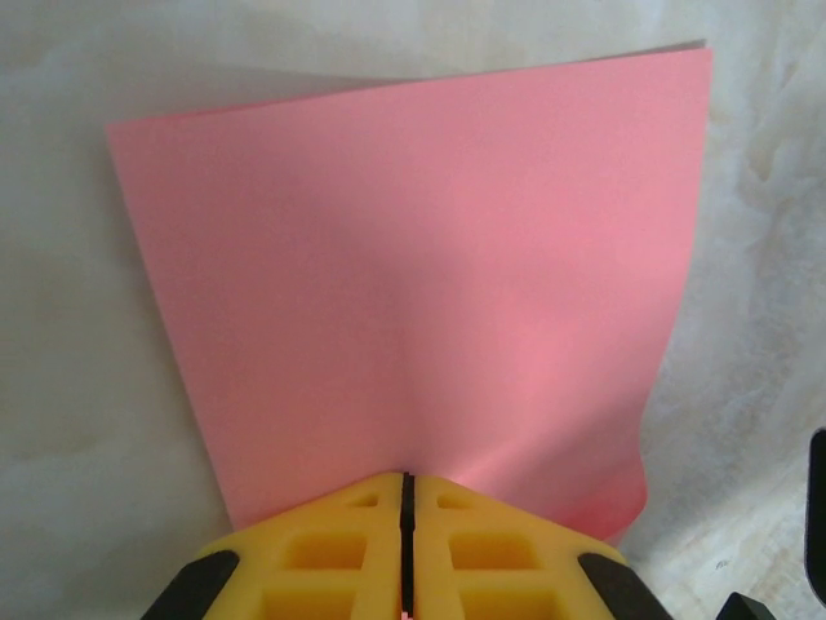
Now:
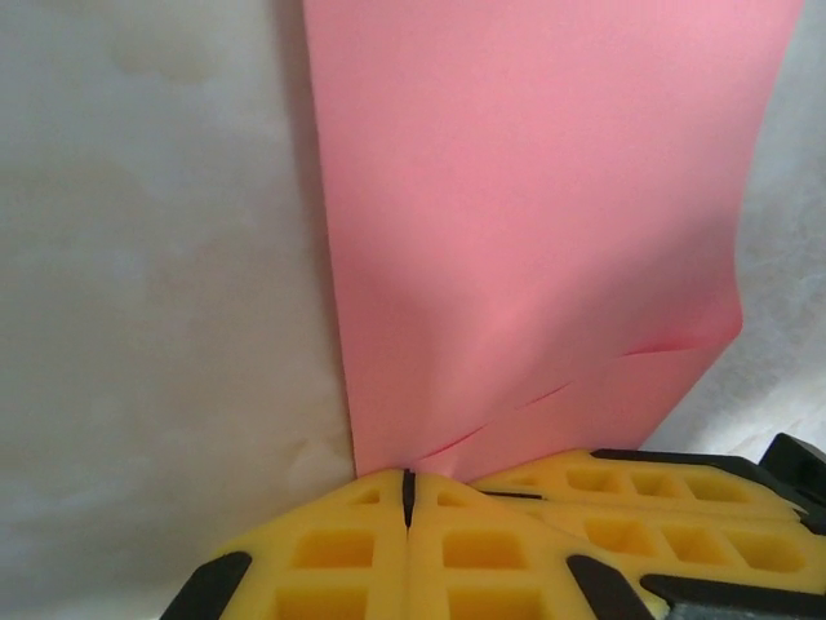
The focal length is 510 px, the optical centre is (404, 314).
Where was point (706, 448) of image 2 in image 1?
[651, 556]
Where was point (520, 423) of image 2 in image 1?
hidden
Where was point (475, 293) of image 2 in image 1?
hidden
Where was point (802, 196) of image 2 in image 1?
[711, 345]
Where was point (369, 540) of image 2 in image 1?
on the gripper
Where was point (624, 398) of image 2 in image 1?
hidden
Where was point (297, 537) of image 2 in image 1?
on the gripper
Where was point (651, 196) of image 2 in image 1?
[546, 395]
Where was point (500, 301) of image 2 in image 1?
hidden
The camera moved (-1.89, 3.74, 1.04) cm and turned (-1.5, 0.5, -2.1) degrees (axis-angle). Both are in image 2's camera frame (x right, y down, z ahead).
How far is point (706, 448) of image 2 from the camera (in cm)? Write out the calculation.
Same point in image 1: (651, 556)
Lens distortion: small
With the camera's turn undone = (651, 556) rotated by (1.5, -0.5, 2.1) degrees = (634, 548)
Disparity in y = 548 − 448 = 100 px
Pixels from centre = 548 − 314 = 234 px
Depth = (focal length × move down − pixels from centre × move ahead) ÷ disparity = (510 × 3.74 − 234 × 1.04) ÷ 100 = (1907.4 − 243.36) ÷ 100 = 1664.04 ÷ 100 = 16.6 cm
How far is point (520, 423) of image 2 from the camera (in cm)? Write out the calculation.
Same point in image 1: hidden, so can't triangulate
Estimated depth ≈ 10.3 cm
